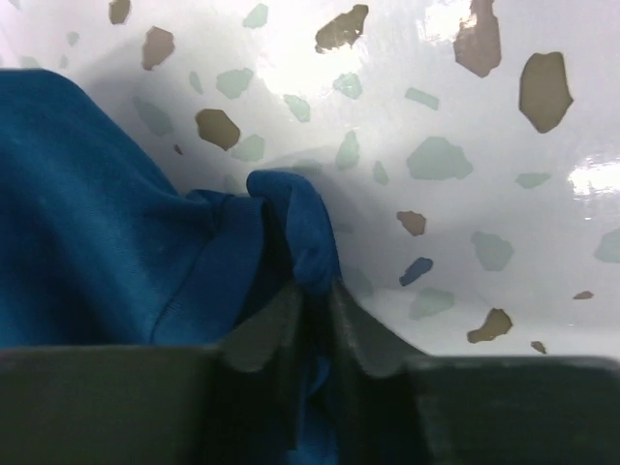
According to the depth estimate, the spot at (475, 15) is 10.0 centimetres from the camera.
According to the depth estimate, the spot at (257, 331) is 8.9 centimetres from the camera.
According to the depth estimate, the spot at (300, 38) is 12.1 centimetres from the camera.
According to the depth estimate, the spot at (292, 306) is 10.7 centimetres from the camera.
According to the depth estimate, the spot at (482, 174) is 11.7 centimetres from the camera.
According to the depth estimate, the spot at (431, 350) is 15.4 centimetres from the camera.
